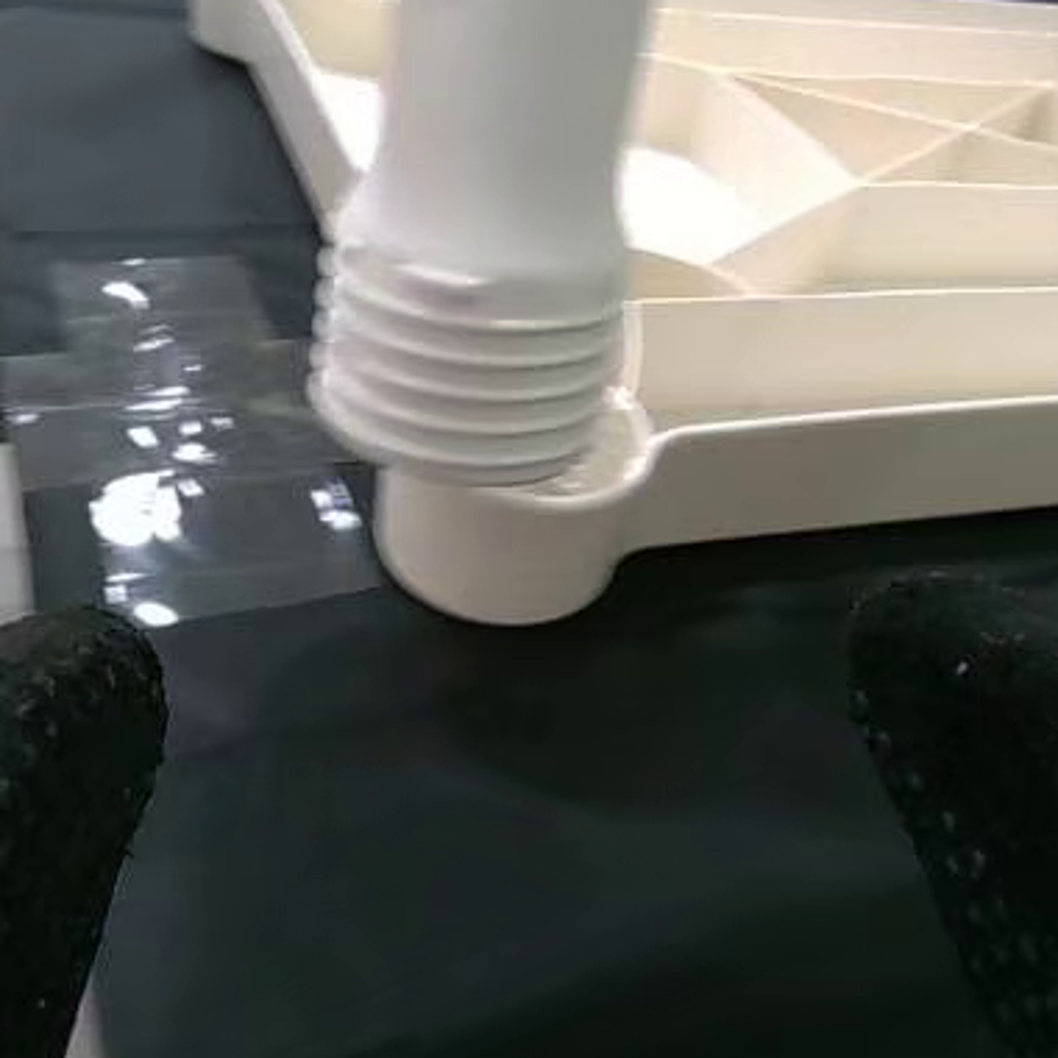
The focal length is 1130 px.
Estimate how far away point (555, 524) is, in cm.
19.7
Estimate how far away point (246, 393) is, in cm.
26.5
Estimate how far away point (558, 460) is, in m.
0.189
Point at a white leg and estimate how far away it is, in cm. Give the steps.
Position in the image: (469, 327)
Edges: (376, 154), (614, 186)
Size in pixels = sqrt((614 - 376)^2 + (186 - 154)^2) = 240 px
True size ≈ 3.6 cm
Distance from the camera = focal length * true size / size in pixels = 1130 * 3.6 / 240 = 16.9 cm
